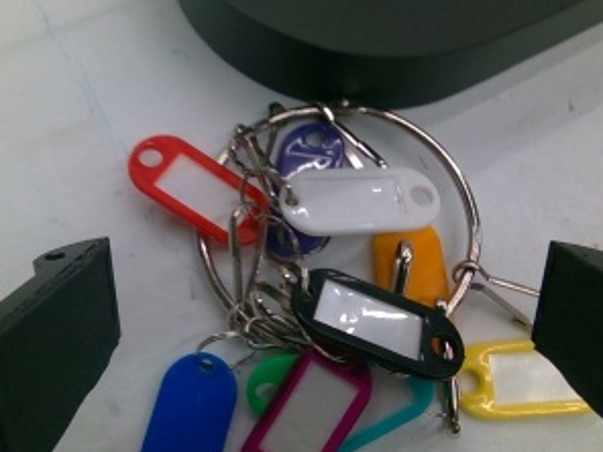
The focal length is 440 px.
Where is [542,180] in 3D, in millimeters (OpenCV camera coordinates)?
(86, -16, 161)

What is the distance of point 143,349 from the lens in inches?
5.07

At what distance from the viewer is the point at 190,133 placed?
0.499ft

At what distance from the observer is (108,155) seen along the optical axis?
0.481 ft

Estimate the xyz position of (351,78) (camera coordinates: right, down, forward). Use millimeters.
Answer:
(16, -48, 145)

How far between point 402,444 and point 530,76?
0.467 feet

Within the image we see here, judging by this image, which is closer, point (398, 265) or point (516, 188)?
point (398, 265)

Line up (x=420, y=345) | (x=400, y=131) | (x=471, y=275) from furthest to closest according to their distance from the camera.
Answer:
(x=400, y=131) → (x=471, y=275) → (x=420, y=345)

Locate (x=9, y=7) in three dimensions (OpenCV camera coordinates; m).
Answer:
(-0.109, -0.082, 0.160)

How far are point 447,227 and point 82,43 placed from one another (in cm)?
14.6

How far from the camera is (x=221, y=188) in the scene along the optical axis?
0.451ft

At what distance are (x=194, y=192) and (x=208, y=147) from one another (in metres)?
0.023

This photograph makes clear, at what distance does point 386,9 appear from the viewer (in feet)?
0.461

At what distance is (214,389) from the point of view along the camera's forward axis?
0.122 metres

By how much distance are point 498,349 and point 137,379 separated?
108mm

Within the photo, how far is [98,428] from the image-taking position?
0.121m

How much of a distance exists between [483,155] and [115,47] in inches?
5.49

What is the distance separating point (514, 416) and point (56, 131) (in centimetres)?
17.2

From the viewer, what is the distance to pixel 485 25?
0.142 meters

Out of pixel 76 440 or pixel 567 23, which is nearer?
pixel 76 440

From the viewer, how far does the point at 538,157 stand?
16.3 cm

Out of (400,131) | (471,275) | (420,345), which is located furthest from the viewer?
(400,131)

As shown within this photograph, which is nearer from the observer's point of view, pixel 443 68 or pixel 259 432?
pixel 259 432
